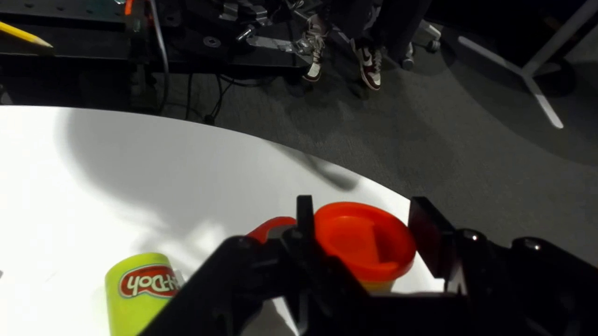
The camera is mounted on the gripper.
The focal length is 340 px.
Say whether the red-topped tub at (362, 240) sits closer to the lens than the point at (142, 84) does. Write 1 for yes and 0 for no. -> 1
Say whether the point at (156, 134) sits closer to the lens than the point at (236, 29) does. Write 1 for yes and 0 for no. -> 1
Say whether the point at (395, 135) sits closer to the lens than the point at (46, 318) does. Write 1 for yes and 0 for no. -> 0
Say whether the point at (345, 117) sits closer to the lens than the point at (134, 306) does. Write 1 for yes and 0 for no. -> 0
Now find how far the point at (142, 84) is from the point at (46, 318). Tell me briefly. -> About 239 millimetres, straight-line.
